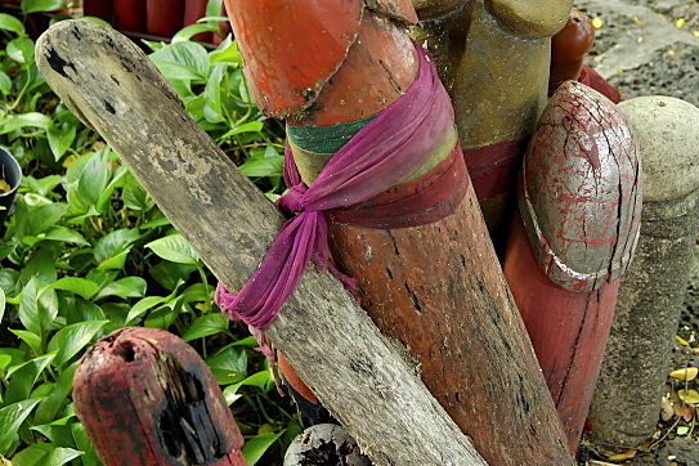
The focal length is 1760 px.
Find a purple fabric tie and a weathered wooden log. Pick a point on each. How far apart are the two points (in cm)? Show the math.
Purple fabric tie: pixel (343, 189), depth ≈ 176.3 cm
Weathered wooden log: pixel (443, 240), depth ≈ 183.6 cm
Gap in the image plane ≈ 11.7 cm
Depth gap = 183.6 - 176.3 = 7.3 cm
Straight-line distance = √(gap in the image plane² + depth gap²) = √(11.7² + 7.3²) = 13.8 cm
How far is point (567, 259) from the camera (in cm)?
200.5
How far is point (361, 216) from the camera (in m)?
1.80
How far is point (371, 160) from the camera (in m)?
1.75
